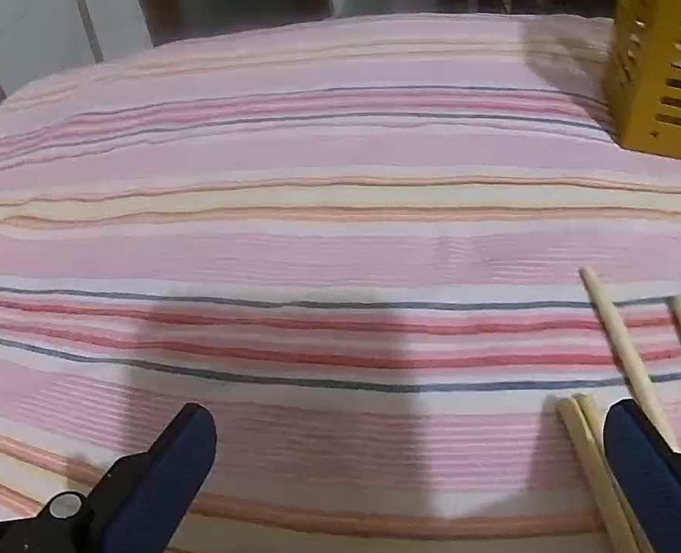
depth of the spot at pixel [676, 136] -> 18.6cm
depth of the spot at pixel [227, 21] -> 143.0cm
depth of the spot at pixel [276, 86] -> 27.1cm
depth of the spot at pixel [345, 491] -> 12.4cm
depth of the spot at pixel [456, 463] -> 12.4cm
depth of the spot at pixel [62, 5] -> 121.7cm
